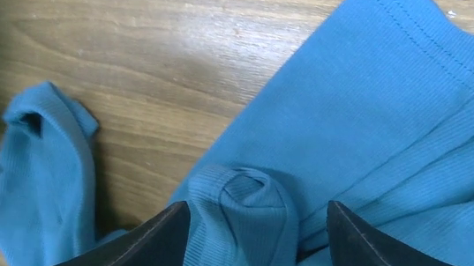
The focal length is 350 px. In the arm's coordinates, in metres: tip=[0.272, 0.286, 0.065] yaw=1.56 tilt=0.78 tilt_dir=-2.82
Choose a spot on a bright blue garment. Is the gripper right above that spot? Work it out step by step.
Bright blue garment: at (396, 116)
Going straight down, the gripper lands at: (264, 204)
Error right in the picture ~ 0.057 m
Error up in the picture ~ 0.040 m
Picture right, in the arm's axes = (cos(yaw), sin(yaw)) = (cos(1.56), sin(1.56)) = (0.011, 1.000)
Picture up, in the arm's axes = (-sin(yaw), cos(yaw)) = (-1.000, 0.011)
Move = error right * picture right + error up * picture up = 0.057 * (0.011, 1.000) + 0.040 * (-1.000, 0.011) = (-0.039, 0.057) m
Goal = tip + move = (0.272, 0.286) + (-0.039, 0.057) = (0.233, 0.343) m
Distance to move = sqrt((-0.039)**2 + 0.057**2) = 0.069 m
Lined up (within 0.02 m)? 0.069 >= 0.02, so no
